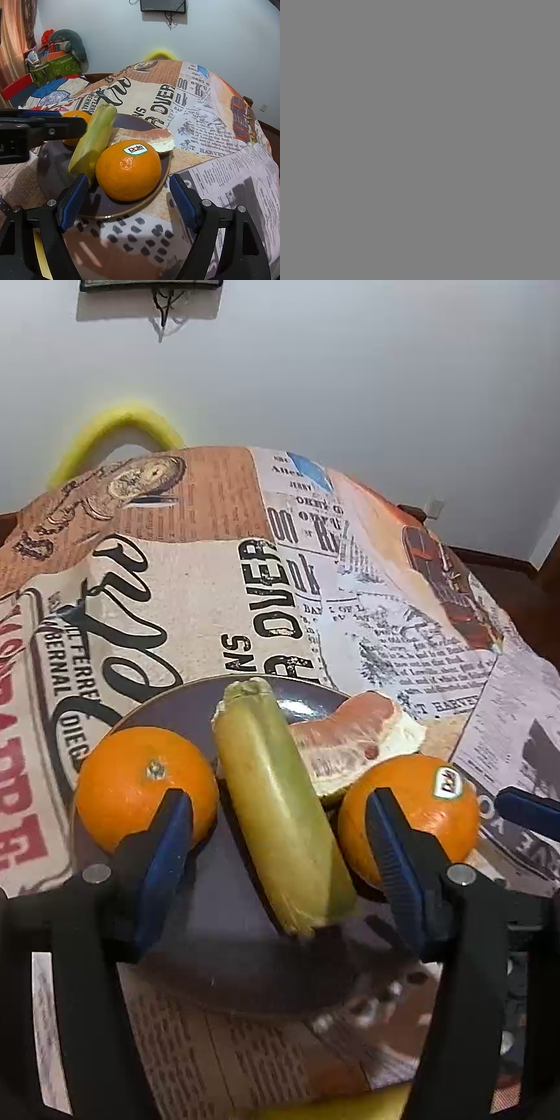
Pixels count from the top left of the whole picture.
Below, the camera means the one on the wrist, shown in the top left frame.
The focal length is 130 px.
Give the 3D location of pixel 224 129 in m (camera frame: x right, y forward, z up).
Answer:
(0.179, 0.242, 0.024)

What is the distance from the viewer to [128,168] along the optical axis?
0.359 ft

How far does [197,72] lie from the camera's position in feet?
1.356

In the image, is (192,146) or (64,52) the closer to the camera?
(192,146)

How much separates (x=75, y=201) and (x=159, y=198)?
0.097 metres

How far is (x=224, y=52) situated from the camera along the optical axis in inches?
33.19

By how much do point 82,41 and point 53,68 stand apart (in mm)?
485

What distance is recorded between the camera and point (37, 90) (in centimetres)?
68.9

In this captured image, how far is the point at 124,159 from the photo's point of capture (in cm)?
11.3

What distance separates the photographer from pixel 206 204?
0.232ft

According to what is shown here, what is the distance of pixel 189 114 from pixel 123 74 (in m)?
0.322

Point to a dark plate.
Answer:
(162,181)

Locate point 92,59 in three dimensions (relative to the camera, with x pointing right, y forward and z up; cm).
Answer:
(-53.4, 130.7, 96.5)

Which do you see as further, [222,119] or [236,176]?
[222,119]

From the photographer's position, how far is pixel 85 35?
1.083 metres

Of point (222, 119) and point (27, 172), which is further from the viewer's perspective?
point (222, 119)

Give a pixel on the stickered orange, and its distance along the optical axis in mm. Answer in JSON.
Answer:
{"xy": [127, 170], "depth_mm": 109}

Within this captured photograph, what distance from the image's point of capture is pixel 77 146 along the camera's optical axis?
0.144 m

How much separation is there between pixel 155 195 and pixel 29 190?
17.9cm
